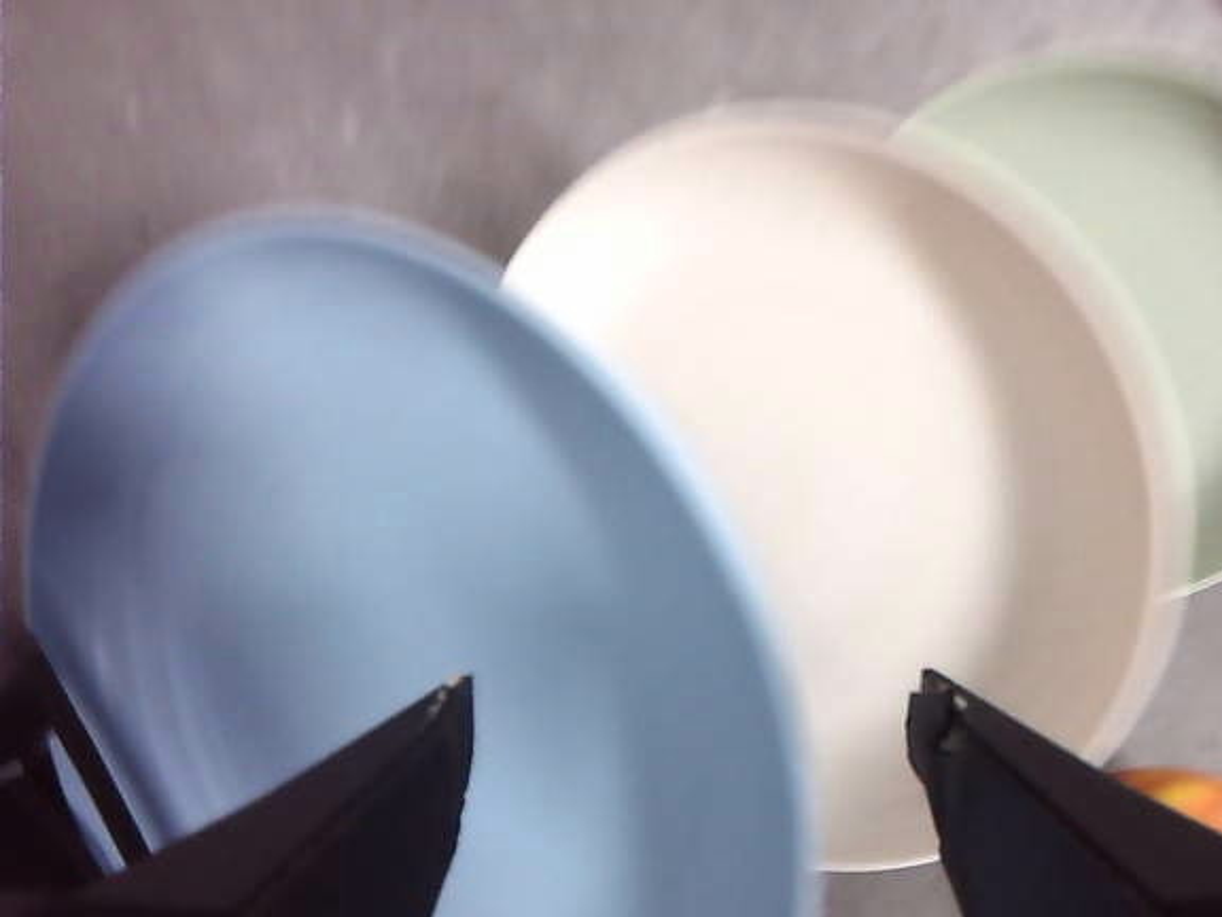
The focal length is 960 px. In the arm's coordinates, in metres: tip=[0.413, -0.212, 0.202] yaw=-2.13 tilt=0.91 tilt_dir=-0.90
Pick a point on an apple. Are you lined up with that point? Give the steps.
Apple: at (1203, 797)
Spot straight below the gripper: (530, 815)
Offset right in the picture: about 0.250 m
Offset up in the picture: about 0.030 m
Picture right, in the arm's axes = (cos(yaw), sin(yaw)) = (cos(-2.13), sin(-2.13)) = (-0.531, -0.848)
Picture up, in the arm's axes = (-sin(yaw), cos(yaw)) = (0.848, -0.531)
Move = offset right * picture right + offset up * picture up = 0.250 * (-0.531, -0.848) + 0.030 * (0.848, -0.531) = (-0.107, -0.228) m
Goal = tip + move = (0.413, -0.212) + (-0.107, -0.228) = (0.306, -0.440) m
Distance to move = sqrt((-0.107)^2 + (-0.228)^2) = 0.252 m
Lined up (within 0.02 m)? 0.252 >= 0.02, so no
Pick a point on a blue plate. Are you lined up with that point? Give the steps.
Blue plate: at (336, 482)
Spot straight below the gripper: (530, 815)
Offset right in the picture: about -0.050 m
Offset up in the picture: about 0.067 m
Picture right, in the arm's axes = (cos(yaw), sin(yaw)) = (cos(-2.13), sin(-2.13)) = (-0.531, -0.848)
Picture up, in the arm's axes = (-sin(yaw), cos(yaw)) = (0.848, -0.531)
Move = offset right * picture right + offset up * picture up = -0.050 * (-0.531, -0.848) + 0.067 * (0.848, -0.531) = (0.083, 0.007) m
Goal = tip + move = (0.413, -0.212) + (0.083, 0.007) = (0.496, -0.205) m
Distance to move = sqrt(0.083^2 + 0.007^2) = 0.083 m
Lined up (within 0.02 m)? 0.083 >= 0.02, so no
